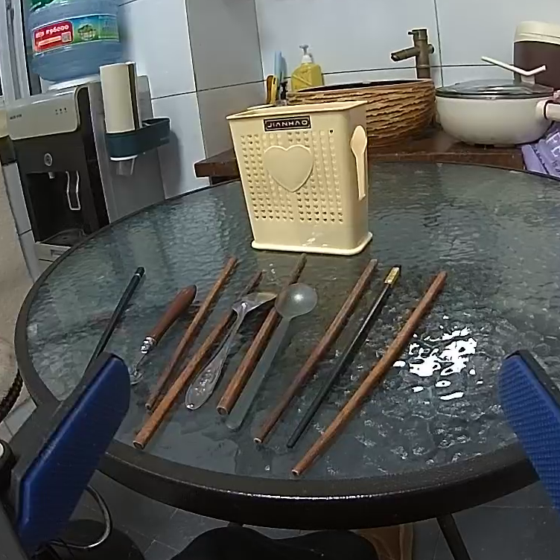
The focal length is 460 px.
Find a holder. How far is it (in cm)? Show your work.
Position in the image: (301, 189)
Edge pixels: (296, 106), (307, 252)
Span in the image = √((307 − 296)² + (252 − 106)²) = 146 px
Actual span ≈ 16.1 cm
Depth = focal length × actual span / span in the image = 460 × 16.1 / 146 = 50.7 cm
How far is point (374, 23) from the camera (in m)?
1.332
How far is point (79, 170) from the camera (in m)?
1.027
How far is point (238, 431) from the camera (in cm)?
25.2
